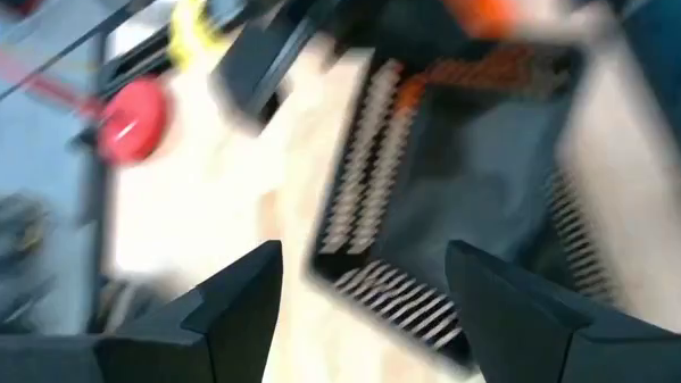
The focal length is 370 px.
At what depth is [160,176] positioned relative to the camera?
57.6 cm

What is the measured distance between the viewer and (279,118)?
1.604ft

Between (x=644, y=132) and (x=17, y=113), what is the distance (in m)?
3.61

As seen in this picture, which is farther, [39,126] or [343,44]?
[39,126]

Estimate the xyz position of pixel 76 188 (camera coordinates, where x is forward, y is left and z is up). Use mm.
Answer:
(2118, 1542, 20)

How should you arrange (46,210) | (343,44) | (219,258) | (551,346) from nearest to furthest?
(551,346), (343,44), (219,258), (46,210)

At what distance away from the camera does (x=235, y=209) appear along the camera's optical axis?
0.49 m

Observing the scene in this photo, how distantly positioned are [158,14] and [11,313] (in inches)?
88.41

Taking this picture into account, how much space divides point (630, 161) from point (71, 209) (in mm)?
2539

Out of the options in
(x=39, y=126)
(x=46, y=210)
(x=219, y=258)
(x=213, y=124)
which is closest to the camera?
(x=219, y=258)

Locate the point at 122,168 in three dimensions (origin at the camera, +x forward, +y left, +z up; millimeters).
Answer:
(628, 377, 39)

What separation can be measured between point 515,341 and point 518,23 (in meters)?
0.39

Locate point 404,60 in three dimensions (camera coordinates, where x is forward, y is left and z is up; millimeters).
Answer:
(199, -34, 71)

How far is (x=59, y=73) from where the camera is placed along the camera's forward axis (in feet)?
8.31

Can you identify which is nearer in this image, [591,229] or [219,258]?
[591,229]

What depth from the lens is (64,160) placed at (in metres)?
2.24

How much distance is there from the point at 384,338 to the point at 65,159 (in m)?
2.59

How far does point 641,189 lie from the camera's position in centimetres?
29.3

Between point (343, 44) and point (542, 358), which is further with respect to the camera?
point (343, 44)

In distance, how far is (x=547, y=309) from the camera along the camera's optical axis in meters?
0.07

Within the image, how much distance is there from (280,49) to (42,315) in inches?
100.64

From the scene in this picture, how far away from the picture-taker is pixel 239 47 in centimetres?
14.4

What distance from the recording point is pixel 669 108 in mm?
298
